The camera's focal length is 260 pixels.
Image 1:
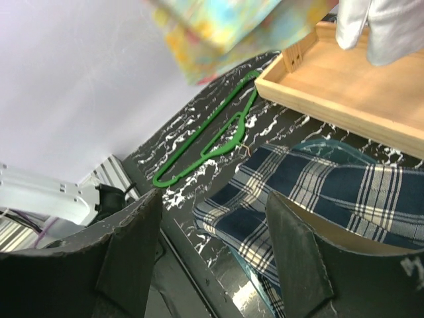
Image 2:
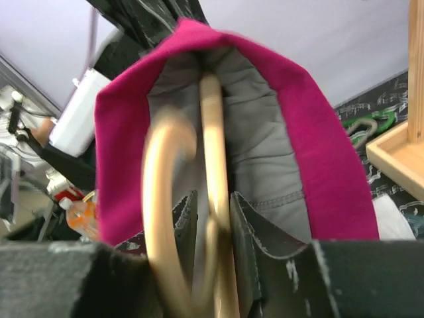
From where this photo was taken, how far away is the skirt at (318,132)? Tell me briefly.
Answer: 6 in from the camera.
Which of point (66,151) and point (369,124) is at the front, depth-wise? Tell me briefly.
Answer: Should be point (66,151).
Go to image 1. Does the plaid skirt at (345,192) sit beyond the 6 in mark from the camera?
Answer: yes
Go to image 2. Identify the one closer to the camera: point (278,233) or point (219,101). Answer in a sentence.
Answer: It looks like point (278,233) is nearer.
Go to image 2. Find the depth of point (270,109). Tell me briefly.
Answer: 6 in, roughly.
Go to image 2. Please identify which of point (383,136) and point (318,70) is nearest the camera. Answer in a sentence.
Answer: Point (383,136) is in front.
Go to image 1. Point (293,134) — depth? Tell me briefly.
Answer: Roughly 22 in.
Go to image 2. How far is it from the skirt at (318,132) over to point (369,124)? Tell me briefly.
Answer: 25 in
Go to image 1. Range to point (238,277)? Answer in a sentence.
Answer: The camera is 18 in from point (238,277).
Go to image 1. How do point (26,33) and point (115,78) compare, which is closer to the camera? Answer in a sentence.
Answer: Point (26,33) is nearer.
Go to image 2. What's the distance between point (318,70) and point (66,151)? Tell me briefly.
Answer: Close to 28 in.
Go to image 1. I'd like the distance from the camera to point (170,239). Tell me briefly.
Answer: Maybe 22 in.
